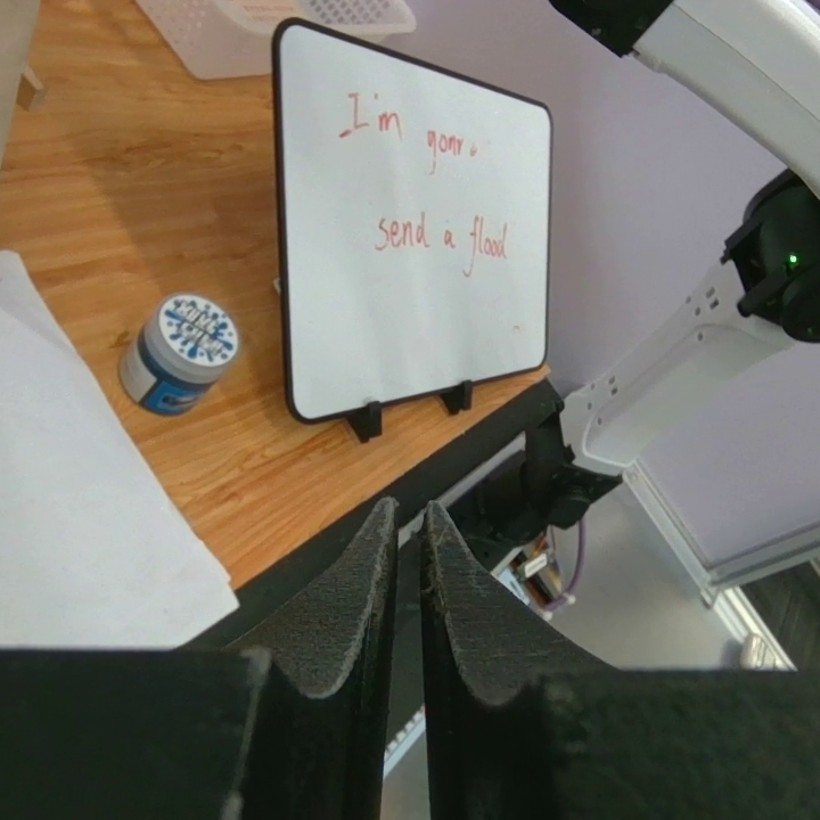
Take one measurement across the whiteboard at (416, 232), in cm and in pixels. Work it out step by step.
Real span: about 29.3 cm
Edges: (411, 59), (422, 394)
Span in the image = sqrt((422 - 411)^2 + (394 - 59)^2) = 335 px
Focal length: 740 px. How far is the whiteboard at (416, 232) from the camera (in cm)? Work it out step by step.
Depth = focal length * real span / span in the image = 740 * 29.3 / 335 = 64.7 cm
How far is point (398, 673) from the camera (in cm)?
56.4
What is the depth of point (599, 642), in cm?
74.1
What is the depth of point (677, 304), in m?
0.87
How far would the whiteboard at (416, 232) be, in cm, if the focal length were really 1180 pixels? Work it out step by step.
Depth = focal length * real span / span in the image = 1180 * 29.3 / 335 = 103.2 cm
